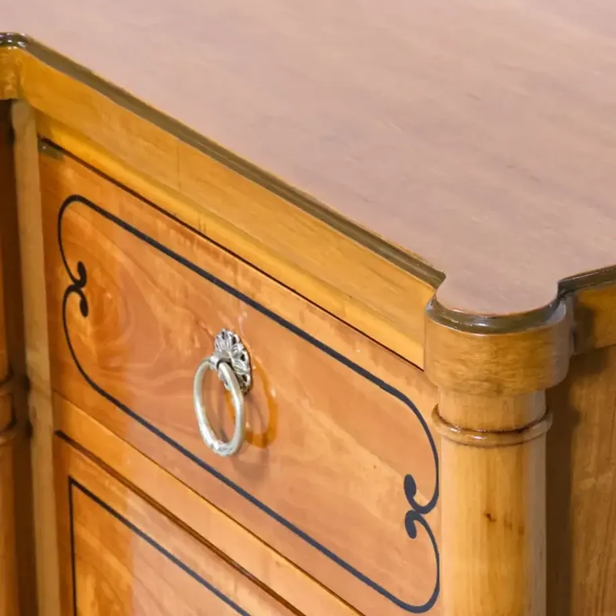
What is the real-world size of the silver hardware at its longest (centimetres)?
7 centimeters
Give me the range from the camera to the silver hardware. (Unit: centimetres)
126 centimeters
